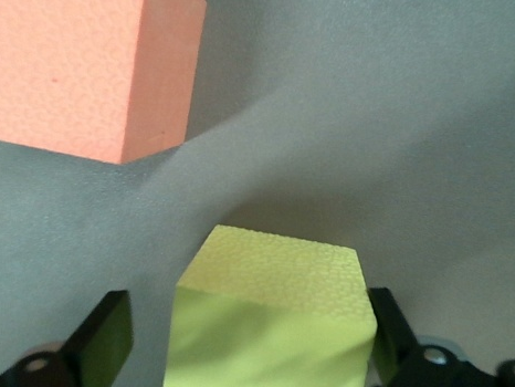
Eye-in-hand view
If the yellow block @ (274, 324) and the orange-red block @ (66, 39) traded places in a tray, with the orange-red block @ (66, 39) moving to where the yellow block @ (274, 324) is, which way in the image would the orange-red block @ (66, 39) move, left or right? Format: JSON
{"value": "right"}
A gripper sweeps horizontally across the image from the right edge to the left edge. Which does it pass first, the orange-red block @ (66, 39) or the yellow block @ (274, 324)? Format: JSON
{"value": "the yellow block"}
